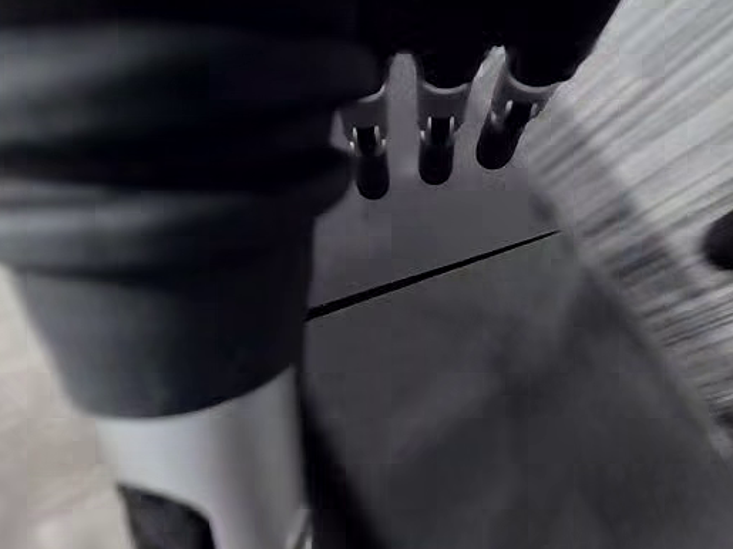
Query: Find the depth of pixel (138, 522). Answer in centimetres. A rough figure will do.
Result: 7 centimetres
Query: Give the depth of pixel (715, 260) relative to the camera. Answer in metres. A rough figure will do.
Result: 0.53 metres
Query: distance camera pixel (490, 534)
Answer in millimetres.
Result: 191 millimetres
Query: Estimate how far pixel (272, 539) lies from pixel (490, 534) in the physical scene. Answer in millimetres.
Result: 154 millimetres
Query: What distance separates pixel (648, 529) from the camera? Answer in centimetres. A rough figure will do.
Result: 25 centimetres
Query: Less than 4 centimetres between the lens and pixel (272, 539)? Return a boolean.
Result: False
